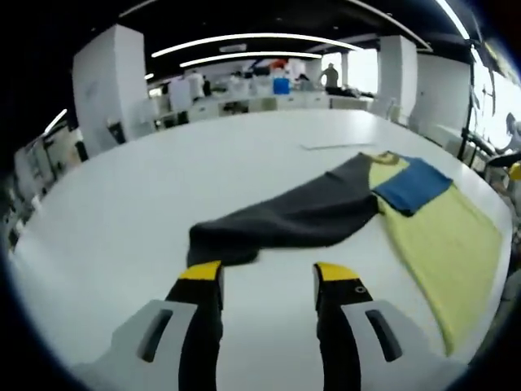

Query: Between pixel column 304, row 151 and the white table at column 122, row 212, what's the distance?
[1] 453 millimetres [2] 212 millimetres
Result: 1
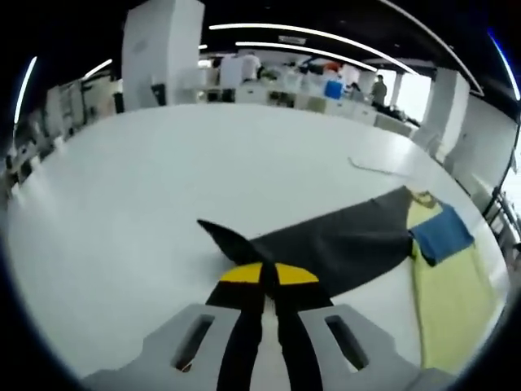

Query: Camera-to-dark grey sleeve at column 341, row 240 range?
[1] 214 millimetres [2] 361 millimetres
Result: 1
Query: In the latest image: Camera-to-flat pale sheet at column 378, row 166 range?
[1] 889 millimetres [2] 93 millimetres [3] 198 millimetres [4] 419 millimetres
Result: 4
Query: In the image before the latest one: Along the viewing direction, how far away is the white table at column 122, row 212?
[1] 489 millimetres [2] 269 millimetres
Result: 2
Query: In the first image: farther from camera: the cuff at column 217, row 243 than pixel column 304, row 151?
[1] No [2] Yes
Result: 1
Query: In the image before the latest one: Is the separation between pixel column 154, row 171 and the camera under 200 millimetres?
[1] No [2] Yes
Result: 1
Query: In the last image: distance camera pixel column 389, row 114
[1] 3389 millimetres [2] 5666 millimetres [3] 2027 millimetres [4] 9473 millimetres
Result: 3
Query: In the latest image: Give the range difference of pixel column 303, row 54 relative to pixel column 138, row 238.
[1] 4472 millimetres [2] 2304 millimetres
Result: 1
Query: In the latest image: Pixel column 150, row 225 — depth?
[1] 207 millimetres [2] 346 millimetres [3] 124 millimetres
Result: 1
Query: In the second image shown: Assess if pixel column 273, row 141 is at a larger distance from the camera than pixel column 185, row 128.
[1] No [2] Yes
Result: 1
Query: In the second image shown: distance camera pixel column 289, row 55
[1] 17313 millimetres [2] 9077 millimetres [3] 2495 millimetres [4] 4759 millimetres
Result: 4
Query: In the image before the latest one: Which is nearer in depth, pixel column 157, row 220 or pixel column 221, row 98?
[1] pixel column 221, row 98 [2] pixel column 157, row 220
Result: 2
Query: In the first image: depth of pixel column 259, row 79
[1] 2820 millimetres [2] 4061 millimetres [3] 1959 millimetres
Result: 3
